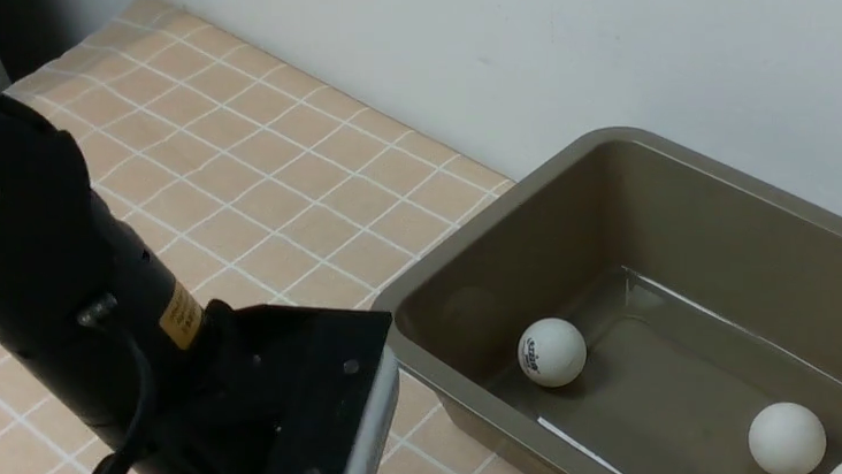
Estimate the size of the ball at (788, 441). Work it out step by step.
Real size ≈ 3.9 cm
Endpoints: (760, 413), (814, 467)
Apparent size = √((814 - 760)² + (467 - 413)²) = 76 px
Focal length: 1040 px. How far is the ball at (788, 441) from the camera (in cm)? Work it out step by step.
Depth = focal length × real size / apparent size = 1040 × 3.9 / 76 = 53.4 cm
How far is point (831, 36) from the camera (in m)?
0.521
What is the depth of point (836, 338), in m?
0.602
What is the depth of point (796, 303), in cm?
61.0
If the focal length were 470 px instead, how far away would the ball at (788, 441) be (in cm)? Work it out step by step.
Depth = focal length × real size / apparent size = 470 × 3.9 / 76 = 24.1 cm
